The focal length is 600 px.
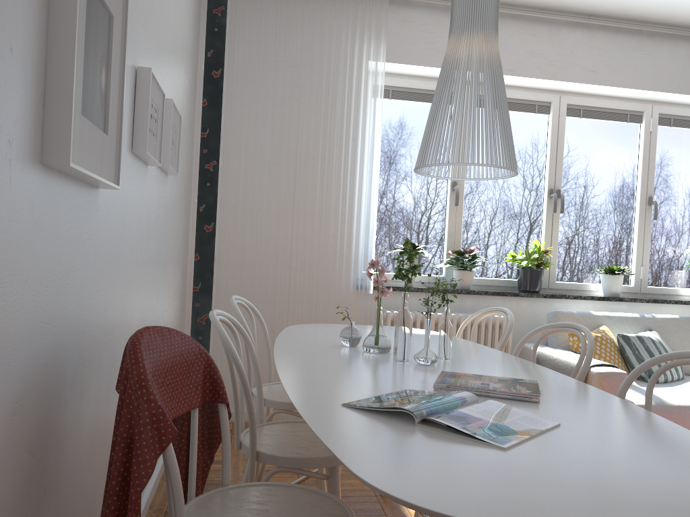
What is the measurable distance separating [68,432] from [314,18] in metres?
3.24

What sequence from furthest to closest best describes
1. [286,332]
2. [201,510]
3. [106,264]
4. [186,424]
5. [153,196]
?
1. [286,332]
2. [153,196]
3. [106,264]
4. [186,424]
5. [201,510]

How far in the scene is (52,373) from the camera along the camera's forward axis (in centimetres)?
124

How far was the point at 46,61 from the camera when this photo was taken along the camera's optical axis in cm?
110

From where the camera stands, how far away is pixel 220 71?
387 cm

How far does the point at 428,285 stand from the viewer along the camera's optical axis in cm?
436

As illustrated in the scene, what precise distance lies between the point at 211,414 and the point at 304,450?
381 mm

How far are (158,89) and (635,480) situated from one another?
6.05ft

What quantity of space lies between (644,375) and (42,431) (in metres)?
3.42

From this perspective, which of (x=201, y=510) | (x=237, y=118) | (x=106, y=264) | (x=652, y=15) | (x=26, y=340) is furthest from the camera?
(x=652, y=15)

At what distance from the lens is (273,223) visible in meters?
3.86

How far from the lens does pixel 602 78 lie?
428 centimetres

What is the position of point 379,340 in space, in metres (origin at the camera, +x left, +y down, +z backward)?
(-0.12, 0.26, -2.15)

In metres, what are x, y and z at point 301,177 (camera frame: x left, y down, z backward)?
(0.28, -0.60, -3.90)

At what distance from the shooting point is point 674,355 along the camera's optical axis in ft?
5.31

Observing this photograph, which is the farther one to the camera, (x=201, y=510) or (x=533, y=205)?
(x=533, y=205)

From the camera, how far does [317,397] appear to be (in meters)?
1.44

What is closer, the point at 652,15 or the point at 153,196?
the point at 153,196

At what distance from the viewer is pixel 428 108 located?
171 inches

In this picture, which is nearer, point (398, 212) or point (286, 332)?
point (286, 332)

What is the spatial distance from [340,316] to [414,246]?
27.3 inches

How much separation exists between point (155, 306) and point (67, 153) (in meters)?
1.51

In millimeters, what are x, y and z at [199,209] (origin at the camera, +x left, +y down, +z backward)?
(941, -389, -3872)
